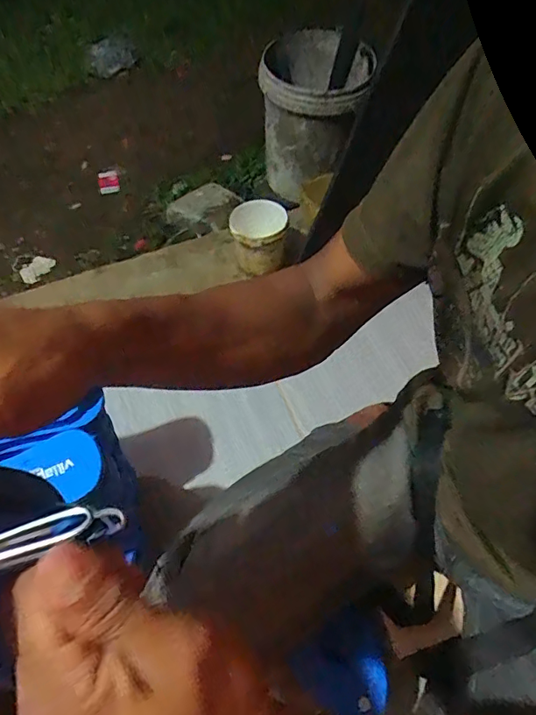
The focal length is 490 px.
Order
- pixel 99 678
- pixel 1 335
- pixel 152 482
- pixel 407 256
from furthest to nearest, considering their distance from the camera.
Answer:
pixel 152 482, pixel 407 256, pixel 1 335, pixel 99 678

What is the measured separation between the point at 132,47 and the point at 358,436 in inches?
72.31

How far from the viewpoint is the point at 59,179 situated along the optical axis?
1.60m

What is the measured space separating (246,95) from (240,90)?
0.088 feet

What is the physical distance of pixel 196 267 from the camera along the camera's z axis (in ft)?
3.65

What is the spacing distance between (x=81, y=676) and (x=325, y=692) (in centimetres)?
45.2

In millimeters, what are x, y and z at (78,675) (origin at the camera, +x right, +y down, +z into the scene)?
(-55, 92, 142)

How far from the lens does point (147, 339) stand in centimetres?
23.9

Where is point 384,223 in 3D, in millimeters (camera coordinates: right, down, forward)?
(73, -84, 305)

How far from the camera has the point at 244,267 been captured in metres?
1.09

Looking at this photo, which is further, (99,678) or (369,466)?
(369,466)

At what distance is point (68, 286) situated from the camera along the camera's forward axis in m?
1.08

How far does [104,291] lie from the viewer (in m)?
1.10

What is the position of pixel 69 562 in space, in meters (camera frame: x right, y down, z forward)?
(-0.060, 0.061, 0.146)

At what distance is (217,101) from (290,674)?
1.73m

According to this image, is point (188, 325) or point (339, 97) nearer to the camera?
point (188, 325)

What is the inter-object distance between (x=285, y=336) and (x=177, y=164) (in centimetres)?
149.3

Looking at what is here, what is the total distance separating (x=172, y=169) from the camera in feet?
5.35

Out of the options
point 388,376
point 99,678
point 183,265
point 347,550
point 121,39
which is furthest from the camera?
point 121,39

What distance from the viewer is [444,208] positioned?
0.28 m

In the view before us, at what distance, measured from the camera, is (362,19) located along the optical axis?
1.19 meters

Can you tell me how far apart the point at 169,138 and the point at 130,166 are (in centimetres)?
16.9

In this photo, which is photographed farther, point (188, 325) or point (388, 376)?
point (388, 376)
